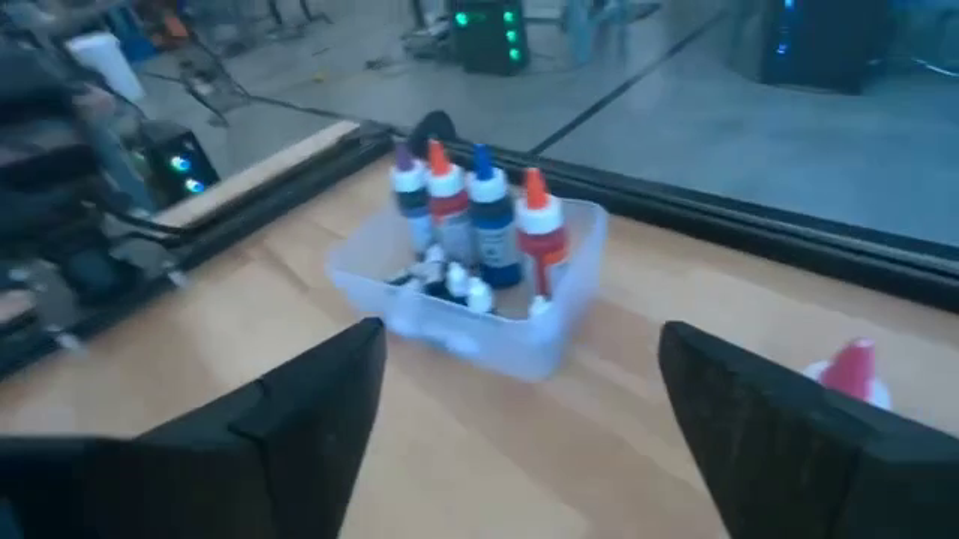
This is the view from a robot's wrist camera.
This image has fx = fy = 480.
[request] How far do the arm's fingertips sit from the bottle located at <490, 201>?
Options: 112 centimeters | 26 centimeters | 42 centimeters | 69 centimeters
[reply] 26 centimeters
[request] The white cap located at <481, 292>: how far in front of the fingers, along the direction the hand points?
Options: 13 centimeters | 22 centimeters | 8 centimeters | 37 centimeters
[reply] 22 centimeters
